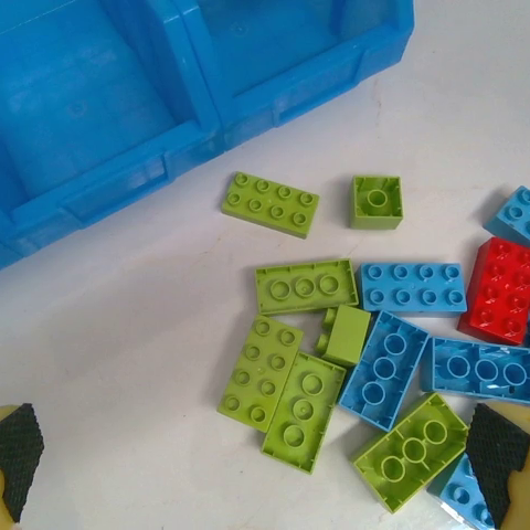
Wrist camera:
The distance separating the blue brick seen at column 377, row 385 from the fingertips is 179 mm.
In the gripper's forward direction, the gap from the tips to the red lego seen at column 499, row 295 measures 162 mm.
In the photo, the green brick seen at column 313, row 387 is found to the right of the gripper.
Taken left-right from the claw, the red lego seen at column 499, row 295 is located 154 mm right.
